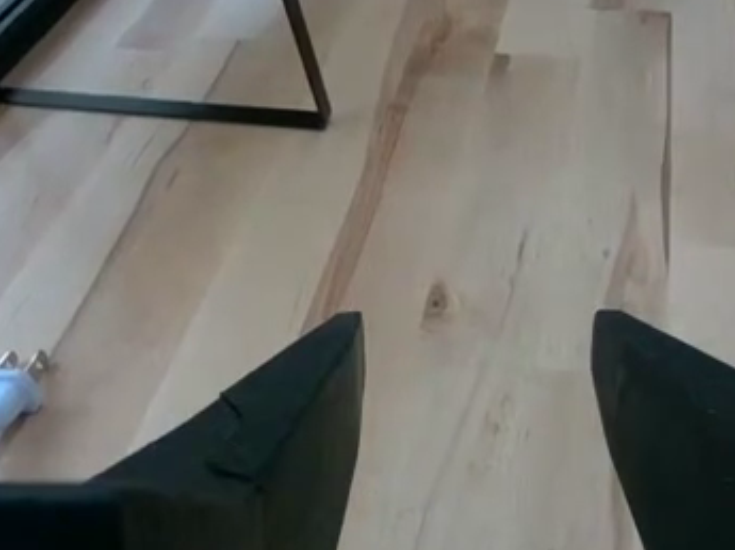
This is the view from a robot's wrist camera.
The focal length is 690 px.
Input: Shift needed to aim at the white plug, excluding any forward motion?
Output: Just 153 millimeters left and 82 millimeters down.
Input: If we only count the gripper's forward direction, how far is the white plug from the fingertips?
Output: Looks like 103 millimeters.
